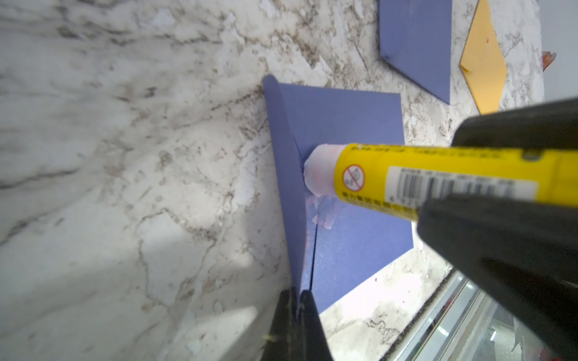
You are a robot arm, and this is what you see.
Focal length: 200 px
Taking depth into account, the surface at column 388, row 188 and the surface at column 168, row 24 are 9.2cm apart.
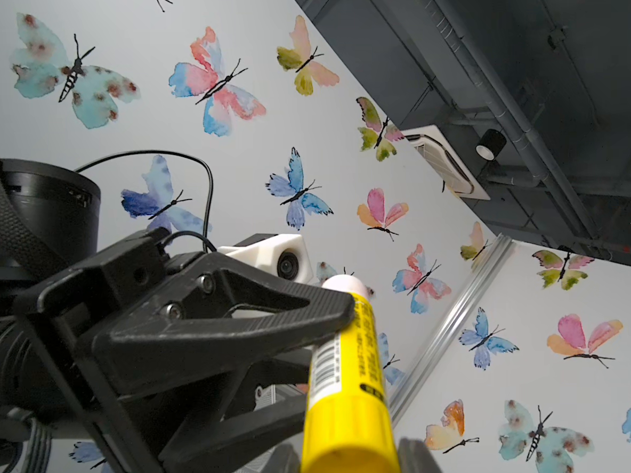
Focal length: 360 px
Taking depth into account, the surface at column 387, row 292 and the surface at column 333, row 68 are 44.0cm apart.
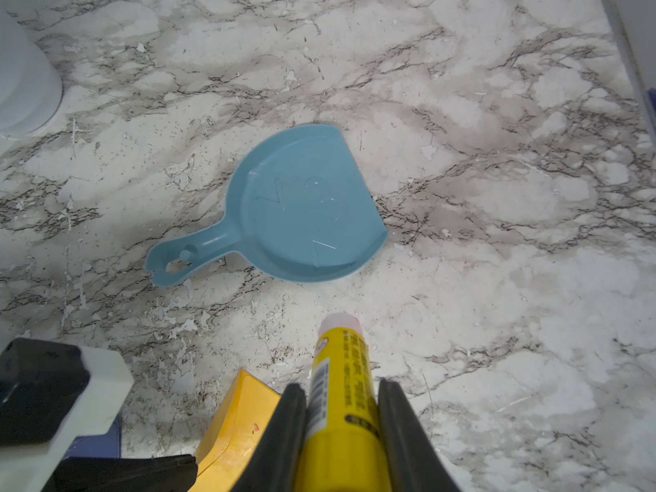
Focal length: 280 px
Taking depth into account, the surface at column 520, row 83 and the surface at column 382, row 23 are 15.9cm apart.
